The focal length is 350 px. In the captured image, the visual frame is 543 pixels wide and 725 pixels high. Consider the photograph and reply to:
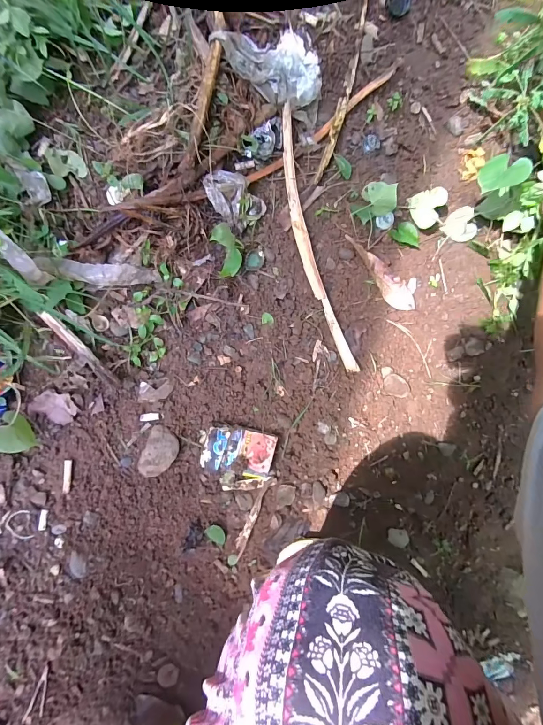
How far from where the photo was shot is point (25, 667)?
445 mm

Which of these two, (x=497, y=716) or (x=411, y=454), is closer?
(x=497, y=716)

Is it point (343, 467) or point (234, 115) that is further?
point (343, 467)

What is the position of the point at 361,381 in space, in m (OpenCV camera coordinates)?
(0.125, 0.027, 0.487)

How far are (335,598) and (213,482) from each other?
0.327 m

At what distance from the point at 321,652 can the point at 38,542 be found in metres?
0.444

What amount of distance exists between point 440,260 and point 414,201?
89mm

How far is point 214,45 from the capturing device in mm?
391

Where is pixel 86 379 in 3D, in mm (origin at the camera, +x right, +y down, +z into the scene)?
(-229, 21, 436)

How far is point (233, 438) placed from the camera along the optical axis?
1.487 ft

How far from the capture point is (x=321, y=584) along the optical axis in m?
0.174

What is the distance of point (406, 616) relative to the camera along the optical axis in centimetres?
16.7

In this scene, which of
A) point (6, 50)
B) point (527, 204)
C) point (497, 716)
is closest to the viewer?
point (497, 716)

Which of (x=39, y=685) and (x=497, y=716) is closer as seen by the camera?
(x=497, y=716)

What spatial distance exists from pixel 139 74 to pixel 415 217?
0.389 meters

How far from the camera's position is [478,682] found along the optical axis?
17.6 cm

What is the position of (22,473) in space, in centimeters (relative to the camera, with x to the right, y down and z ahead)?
(-30.6, 13.6, 43.1)

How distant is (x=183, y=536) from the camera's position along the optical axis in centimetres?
45.9

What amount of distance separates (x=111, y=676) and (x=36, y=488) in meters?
0.268

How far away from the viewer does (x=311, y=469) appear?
0.491 m

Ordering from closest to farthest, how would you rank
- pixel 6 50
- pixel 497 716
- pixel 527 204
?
pixel 497 716, pixel 6 50, pixel 527 204

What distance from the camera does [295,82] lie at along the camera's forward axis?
42.0 centimetres

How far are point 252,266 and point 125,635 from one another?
0.509 meters
